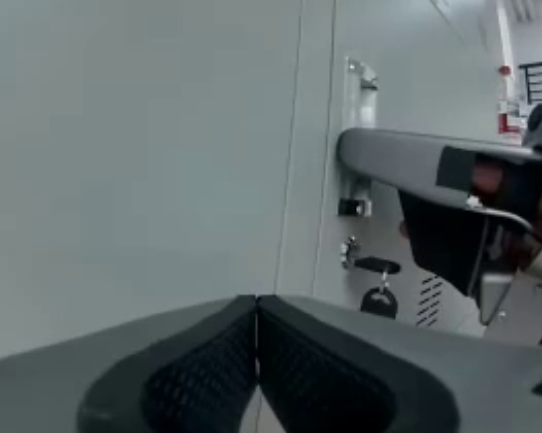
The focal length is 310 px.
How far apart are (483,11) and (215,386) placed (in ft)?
2.656

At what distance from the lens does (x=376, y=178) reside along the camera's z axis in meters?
0.163

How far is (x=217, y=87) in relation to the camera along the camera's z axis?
0.125m

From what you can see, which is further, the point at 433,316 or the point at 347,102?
the point at 433,316

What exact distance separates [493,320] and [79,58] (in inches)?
8.66

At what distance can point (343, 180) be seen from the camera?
0.195 m

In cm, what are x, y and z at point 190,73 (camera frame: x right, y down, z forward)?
(-3.3, -5.8, 11.5)

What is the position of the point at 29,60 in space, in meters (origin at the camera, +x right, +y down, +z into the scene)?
(-0.078, -0.047, 0.075)

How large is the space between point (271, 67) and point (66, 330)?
0.475ft

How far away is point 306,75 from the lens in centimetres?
16.1

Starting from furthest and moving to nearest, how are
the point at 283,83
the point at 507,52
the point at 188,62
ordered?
1. the point at 507,52
2. the point at 283,83
3. the point at 188,62

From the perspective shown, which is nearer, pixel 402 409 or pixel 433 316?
pixel 402 409

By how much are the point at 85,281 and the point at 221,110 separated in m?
0.087

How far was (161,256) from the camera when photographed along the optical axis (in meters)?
0.120

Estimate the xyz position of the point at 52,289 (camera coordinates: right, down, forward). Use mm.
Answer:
(-73, 28, 94)

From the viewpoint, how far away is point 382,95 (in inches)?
8.65

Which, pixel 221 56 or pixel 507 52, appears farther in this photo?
pixel 507 52

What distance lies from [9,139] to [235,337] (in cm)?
9.5

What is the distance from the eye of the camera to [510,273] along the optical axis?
142 mm

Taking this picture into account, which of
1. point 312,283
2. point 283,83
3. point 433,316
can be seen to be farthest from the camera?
point 433,316

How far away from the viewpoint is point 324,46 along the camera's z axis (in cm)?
16.9

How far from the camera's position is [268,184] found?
6.02 inches

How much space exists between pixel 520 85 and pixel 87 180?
767.5cm
